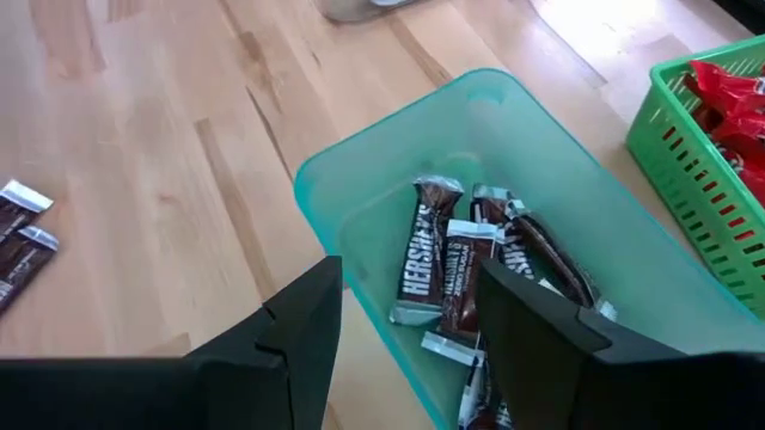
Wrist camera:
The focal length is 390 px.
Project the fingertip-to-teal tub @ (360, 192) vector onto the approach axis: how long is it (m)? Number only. 0.131
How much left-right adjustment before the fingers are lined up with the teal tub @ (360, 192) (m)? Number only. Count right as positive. -0.023
